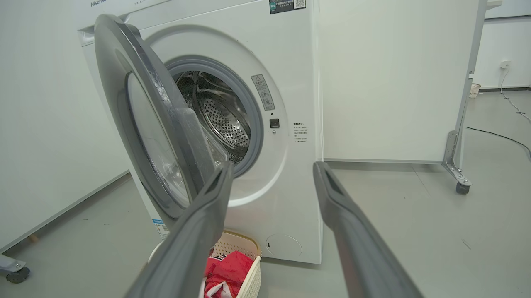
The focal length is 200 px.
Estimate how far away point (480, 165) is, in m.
1.03
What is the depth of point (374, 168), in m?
1.17
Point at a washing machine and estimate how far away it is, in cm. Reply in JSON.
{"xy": [203, 66], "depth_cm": 44.4}
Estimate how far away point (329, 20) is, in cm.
83.6
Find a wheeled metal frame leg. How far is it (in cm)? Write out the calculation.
Pixel: (449, 164)
Edge pixels: (447, 139), (462, 194)
Size in the image = sqrt((462 - 447)^2 + (194 - 139)^2) = 57 px
True size: about 25.6 cm
Depth = focal length * true size / size in the image = 200 * 25.6 / 57 = 89.8 cm
